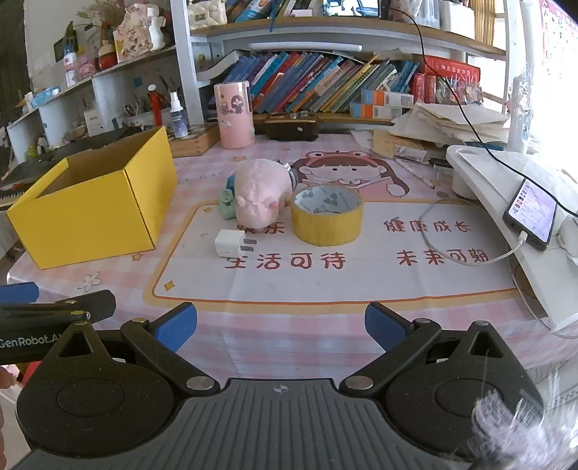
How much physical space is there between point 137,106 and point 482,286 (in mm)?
1083

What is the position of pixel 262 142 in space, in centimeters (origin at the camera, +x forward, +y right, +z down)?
(63.4, -4.3, -24.0)

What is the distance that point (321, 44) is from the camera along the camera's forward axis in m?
0.577

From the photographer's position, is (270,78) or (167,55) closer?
(270,78)

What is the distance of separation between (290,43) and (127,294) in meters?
0.693

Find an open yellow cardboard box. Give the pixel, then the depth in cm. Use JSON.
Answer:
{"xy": [90, 213], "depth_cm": 27.9}

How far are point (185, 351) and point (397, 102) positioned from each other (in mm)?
748

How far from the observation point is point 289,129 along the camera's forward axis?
0.615 meters

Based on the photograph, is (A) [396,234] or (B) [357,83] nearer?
(A) [396,234]

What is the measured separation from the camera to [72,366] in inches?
1.96

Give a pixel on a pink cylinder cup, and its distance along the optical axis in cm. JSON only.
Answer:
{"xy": [234, 115], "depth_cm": 56.3}

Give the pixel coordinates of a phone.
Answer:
(533, 213)

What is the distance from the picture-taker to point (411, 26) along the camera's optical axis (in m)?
0.455

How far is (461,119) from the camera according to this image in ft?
1.439

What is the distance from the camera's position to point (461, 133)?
1.405ft

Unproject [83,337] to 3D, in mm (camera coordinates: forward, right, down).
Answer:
(67, -64, 32)

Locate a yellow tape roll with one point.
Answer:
(327, 215)

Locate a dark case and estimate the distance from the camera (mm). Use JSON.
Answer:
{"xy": [292, 130], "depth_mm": 616}

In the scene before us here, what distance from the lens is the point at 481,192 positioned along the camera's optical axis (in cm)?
29.5

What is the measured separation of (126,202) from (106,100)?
31.99 inches

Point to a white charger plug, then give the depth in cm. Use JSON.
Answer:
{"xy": [231, 244], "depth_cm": 29.7}

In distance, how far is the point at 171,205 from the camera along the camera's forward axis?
421 mm

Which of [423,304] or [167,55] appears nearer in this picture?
[423,304]
